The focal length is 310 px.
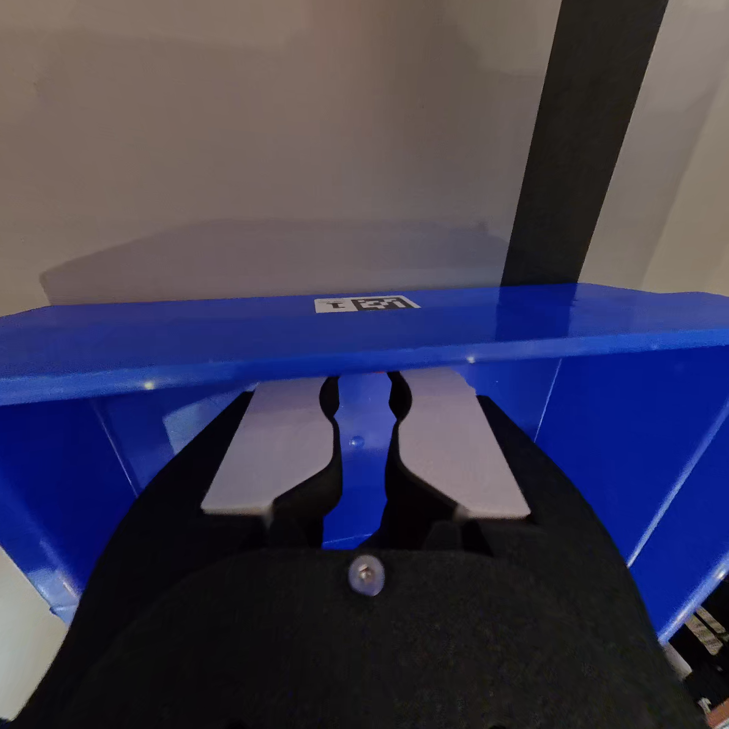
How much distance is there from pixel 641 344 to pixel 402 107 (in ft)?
0.406

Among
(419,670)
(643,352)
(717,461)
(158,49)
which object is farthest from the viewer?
(643,352)

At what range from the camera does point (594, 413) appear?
177 mm

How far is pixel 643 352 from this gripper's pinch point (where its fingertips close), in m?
0.135

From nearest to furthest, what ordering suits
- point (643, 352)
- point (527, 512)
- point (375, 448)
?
point (527, 512)
point (643, 352)
point (375, 448)

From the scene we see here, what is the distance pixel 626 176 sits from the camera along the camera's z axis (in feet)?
0.502

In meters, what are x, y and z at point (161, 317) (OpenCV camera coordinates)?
(-0.066, -0.015, 0.099)

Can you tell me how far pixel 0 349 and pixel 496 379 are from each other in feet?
0.676

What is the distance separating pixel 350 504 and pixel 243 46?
24.1cm

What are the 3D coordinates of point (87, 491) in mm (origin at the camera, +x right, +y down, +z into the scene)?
(-130, 60, 144)

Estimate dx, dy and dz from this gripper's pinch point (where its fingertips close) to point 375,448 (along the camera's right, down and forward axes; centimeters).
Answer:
(0.6, 6.6, 5.7)

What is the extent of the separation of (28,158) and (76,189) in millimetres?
15

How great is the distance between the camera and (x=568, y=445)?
197mm

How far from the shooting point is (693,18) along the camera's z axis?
12.9 centimetres

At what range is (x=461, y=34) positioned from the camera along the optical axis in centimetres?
11.7

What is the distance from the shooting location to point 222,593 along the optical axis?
47mm

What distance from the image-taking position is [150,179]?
0.119m

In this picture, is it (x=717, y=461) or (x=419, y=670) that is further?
(x=717, y=461)

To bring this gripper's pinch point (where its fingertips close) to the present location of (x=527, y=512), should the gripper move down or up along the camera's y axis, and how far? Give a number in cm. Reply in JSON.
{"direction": "down", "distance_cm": 4.1}

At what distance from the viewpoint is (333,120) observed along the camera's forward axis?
12.2 centimetres

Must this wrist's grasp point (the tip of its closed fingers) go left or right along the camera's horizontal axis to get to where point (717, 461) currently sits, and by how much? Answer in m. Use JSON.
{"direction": "right", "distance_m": 0.146}

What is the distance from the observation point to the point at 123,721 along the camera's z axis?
0.118 feet

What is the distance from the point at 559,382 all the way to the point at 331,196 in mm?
178

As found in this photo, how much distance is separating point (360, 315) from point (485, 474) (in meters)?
0.056

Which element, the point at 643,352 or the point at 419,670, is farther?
the point at 643,352

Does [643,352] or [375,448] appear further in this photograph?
[375,448]

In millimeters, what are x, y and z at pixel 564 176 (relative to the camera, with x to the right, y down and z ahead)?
(96, -91, 148)
